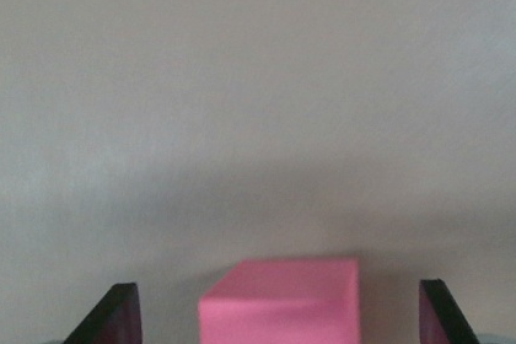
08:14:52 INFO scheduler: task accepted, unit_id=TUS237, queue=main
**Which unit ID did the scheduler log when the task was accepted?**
TUS237

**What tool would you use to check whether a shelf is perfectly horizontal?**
A spirit level

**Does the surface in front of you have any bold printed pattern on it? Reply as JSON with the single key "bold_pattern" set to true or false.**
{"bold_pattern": false}

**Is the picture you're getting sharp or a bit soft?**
It's a bit soft and slightly blurry.

**camera image wise should i go up or down to be aiming at the crimson block at column 281, row 332**
Down

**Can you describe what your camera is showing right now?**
I see a pink block at the bottom of the view, resting on a plain greyish surface. The dark tips of my gripper are visible on either side of it, and the rest of the surface looks empty.

